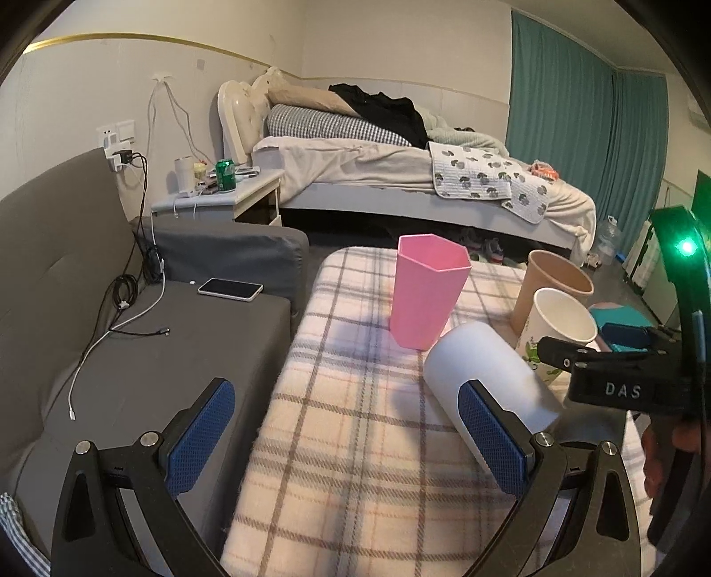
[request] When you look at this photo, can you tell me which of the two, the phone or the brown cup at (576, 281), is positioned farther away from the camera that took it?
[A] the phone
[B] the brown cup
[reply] [A] the phone
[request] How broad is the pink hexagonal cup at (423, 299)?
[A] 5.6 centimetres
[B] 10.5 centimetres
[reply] [A] 5.6 centimetres
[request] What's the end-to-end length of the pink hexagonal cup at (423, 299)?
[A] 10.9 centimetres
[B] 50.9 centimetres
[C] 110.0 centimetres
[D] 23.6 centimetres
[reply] [A] 10.9 centimetres
